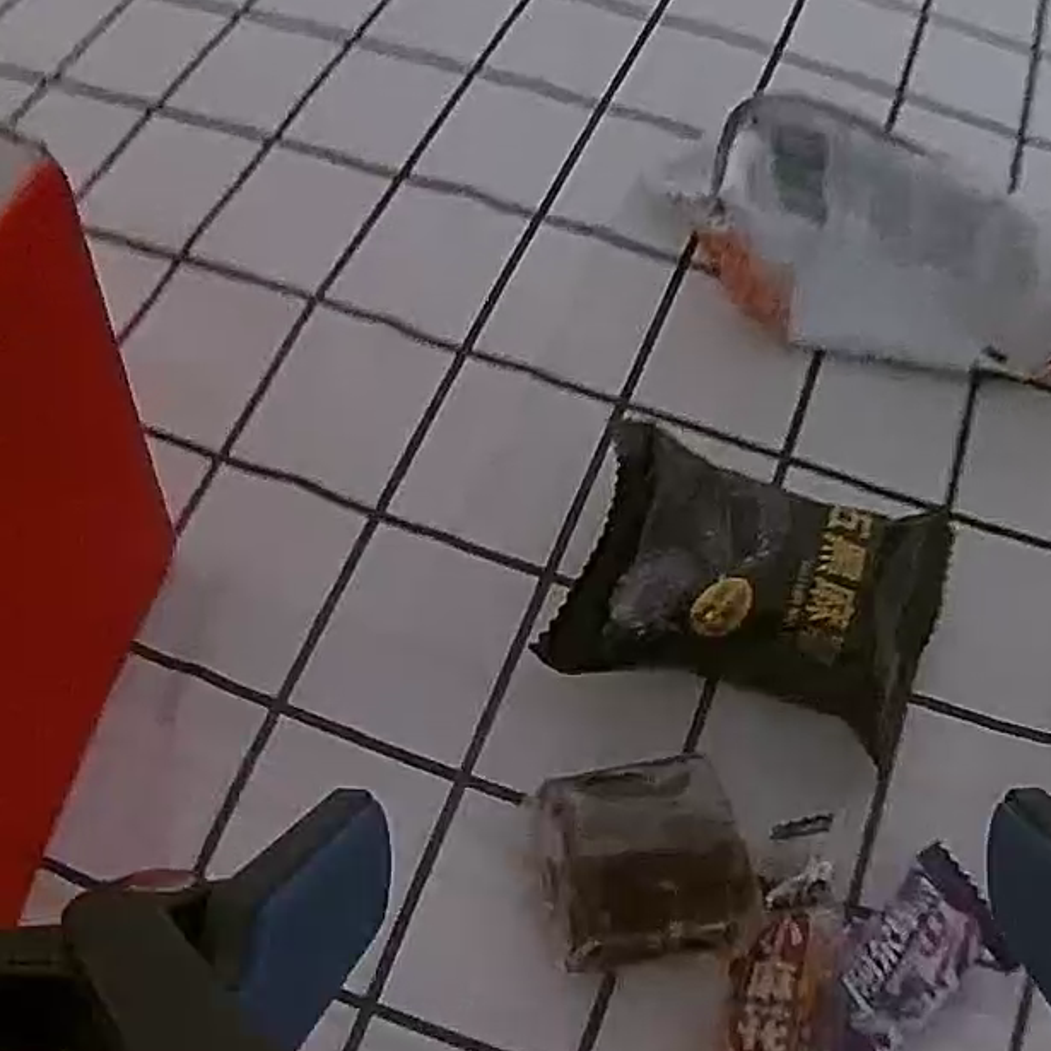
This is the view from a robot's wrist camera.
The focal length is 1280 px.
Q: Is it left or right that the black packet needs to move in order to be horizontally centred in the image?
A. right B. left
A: B
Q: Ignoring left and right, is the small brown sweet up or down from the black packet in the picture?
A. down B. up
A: A
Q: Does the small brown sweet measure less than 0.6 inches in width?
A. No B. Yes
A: A
